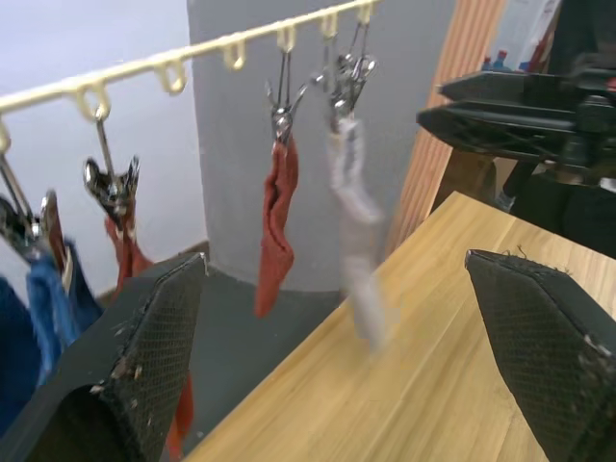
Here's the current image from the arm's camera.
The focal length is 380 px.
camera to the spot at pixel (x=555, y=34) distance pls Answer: 95.4 cm.
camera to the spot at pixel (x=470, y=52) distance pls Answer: 41.6 cm.
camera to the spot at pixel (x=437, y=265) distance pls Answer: 45.6 cm.
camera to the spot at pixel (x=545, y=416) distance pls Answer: 7.2 cm.
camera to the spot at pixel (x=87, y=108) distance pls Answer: 13.7 cm.
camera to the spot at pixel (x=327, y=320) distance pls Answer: 37.4 cm.
